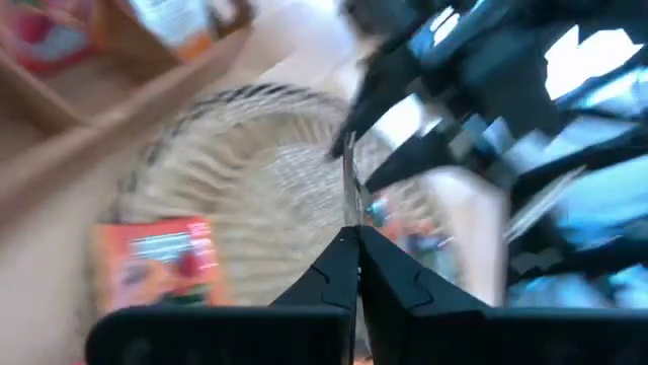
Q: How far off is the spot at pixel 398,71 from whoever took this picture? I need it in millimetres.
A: 212 mm
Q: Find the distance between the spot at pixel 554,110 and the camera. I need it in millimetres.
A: 184 mm
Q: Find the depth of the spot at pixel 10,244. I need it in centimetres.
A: 15.9 cm
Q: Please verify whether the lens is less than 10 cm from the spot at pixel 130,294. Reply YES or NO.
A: NO
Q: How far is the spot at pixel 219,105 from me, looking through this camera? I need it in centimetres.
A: 27.4 cm
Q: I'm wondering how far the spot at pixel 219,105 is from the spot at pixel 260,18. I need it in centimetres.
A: 14.4 cm
